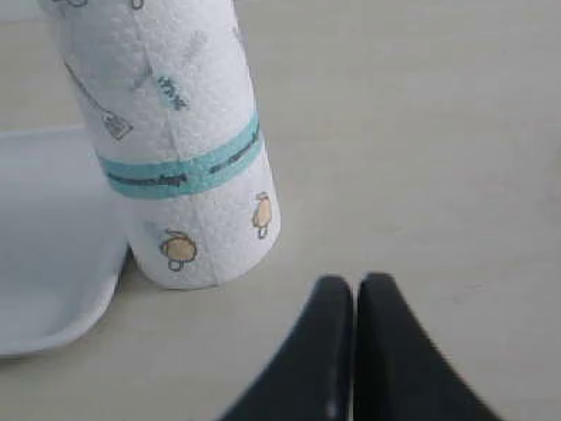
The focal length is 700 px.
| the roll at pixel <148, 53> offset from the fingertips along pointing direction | 19.1 centimeters |
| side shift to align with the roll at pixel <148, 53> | 8.6 centimeters to the left |
